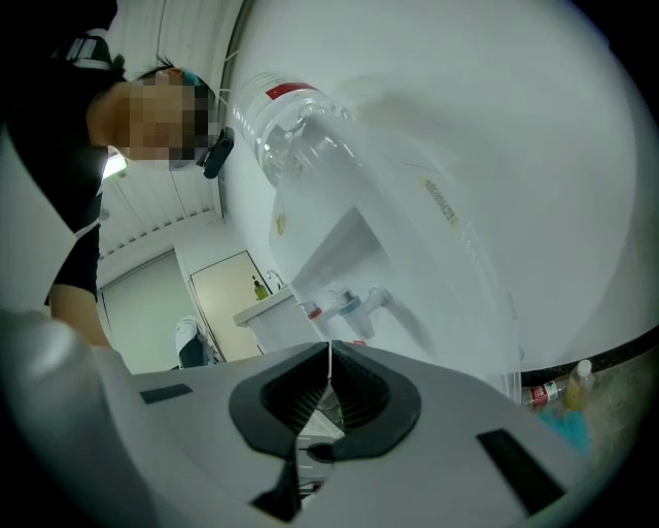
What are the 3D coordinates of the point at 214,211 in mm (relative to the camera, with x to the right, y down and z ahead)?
(-2057, -904, 2315)

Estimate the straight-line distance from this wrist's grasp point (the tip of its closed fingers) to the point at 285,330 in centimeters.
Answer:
68.7

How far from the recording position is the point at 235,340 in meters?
1.507

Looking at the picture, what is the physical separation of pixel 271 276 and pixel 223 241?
5.360 feet

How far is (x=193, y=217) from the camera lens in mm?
2093

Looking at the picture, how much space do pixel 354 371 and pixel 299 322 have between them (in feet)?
2.421

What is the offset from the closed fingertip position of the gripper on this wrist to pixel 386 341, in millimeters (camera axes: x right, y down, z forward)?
(88, 62, 98)

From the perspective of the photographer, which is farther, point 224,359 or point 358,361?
point 224,359

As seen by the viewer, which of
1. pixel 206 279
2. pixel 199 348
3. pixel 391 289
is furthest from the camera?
pixel 206 279

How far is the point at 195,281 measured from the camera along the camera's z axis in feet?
5.412

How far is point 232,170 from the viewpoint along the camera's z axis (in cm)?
143.4

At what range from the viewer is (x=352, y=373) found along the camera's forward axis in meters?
0.076

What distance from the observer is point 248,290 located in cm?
186.8

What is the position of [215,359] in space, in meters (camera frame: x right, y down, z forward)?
(-1.382, 1.162, 1.440)

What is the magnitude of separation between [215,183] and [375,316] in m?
2.563

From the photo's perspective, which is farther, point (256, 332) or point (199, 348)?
point (199, 348)

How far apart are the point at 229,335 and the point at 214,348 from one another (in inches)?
9.72

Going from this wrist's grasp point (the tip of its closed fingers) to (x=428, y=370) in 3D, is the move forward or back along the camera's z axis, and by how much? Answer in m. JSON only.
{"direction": "back", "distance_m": 0.048}

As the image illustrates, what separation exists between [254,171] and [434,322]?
1359 millimetres

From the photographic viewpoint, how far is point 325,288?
268 millimetres

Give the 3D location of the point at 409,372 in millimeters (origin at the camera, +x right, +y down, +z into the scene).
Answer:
(37, 52, 60)

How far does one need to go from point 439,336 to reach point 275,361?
0.154m

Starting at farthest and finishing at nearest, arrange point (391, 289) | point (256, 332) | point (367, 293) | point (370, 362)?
point (256, 332) > point (367, 293) > point (391, 289) > point (370, 362)

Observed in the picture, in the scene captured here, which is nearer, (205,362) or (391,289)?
(391,289)

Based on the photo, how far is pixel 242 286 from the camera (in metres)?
1.861

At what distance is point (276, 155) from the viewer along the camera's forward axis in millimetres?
260

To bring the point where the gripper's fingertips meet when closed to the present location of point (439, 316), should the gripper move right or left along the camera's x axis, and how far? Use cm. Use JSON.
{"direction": "right", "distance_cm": 10.9}
